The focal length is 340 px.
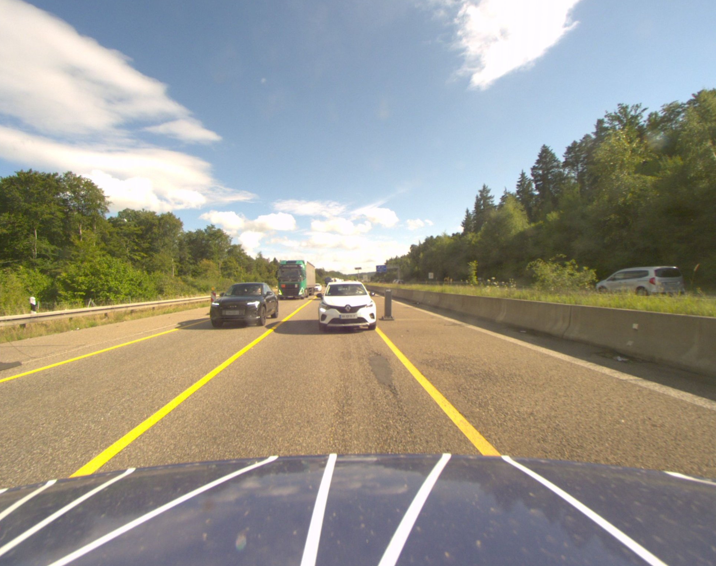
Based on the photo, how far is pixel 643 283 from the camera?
65.7 feet

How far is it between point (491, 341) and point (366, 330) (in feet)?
13.0

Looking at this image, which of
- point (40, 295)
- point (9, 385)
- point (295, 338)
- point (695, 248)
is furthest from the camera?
point (695, 248)

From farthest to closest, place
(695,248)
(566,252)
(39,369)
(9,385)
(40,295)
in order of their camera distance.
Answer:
(566,252), (695,248), (40,295), (39,369), (9,385)

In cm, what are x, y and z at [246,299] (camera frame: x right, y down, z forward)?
(-423, 62, 1217)

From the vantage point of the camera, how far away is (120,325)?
545 inches

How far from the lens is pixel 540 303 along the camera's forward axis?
10530 mm

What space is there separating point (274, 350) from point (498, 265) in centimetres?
5625

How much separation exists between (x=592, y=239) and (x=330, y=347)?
1555 inches

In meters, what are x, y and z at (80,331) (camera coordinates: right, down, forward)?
(-10.49, 1.82, 11.84)

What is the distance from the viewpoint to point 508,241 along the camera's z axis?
185 ft

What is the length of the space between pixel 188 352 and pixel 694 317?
10.1 meters

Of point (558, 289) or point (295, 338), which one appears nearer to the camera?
point (295, 338)

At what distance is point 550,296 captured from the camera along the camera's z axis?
36.5 feet

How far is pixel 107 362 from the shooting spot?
7053 millimetres

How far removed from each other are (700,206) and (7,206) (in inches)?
3589

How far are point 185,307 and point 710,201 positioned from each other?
37.3 m

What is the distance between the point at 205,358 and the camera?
7.44 meters

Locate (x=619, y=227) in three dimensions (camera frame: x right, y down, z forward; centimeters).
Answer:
(2569, -542, 3557)

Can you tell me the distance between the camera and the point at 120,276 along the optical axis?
2625 cm

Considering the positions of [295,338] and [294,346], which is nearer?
[294,346]

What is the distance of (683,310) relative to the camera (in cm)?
644

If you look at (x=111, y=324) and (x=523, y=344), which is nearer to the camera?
(x=523, y=344)
